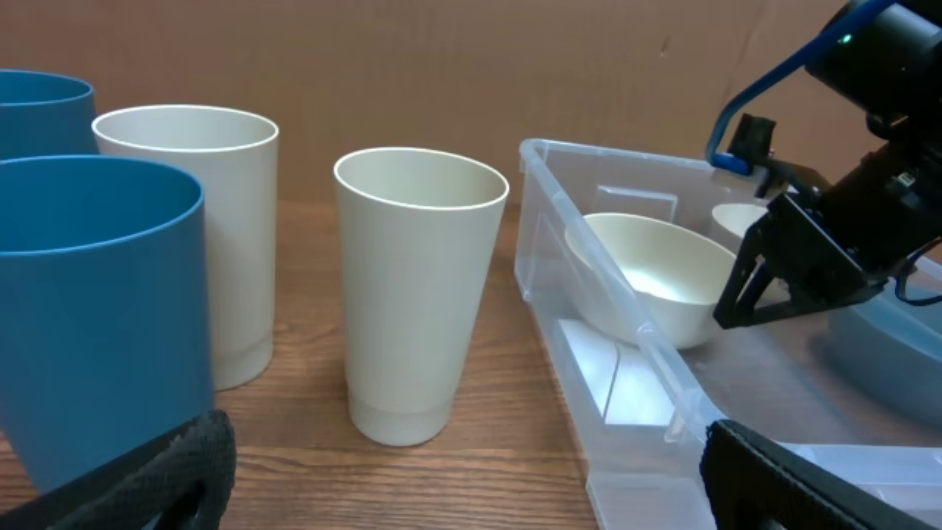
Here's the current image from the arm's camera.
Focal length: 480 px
- Figure out the distance from the fingertips to the container at (799, 383).
- 43.0 centimetres
- gripper to the bowl at (674, 265): go left or go right?
- Right
- How far should I advance the hand so its fingertips are level with the bowl at (674, 265)?
- 36.3 centimetres
